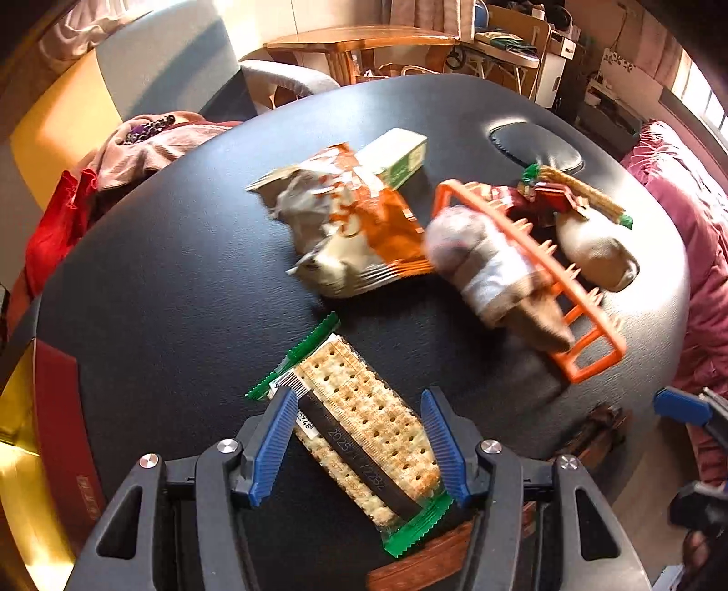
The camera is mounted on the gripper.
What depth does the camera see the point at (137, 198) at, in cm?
24.5 cm
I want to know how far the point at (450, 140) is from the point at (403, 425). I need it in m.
0.276 m
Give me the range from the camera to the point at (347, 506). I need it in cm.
11.9 cm
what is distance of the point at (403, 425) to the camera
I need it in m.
0.118 m
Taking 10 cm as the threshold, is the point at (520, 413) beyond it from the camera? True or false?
True
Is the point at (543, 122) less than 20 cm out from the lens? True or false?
False
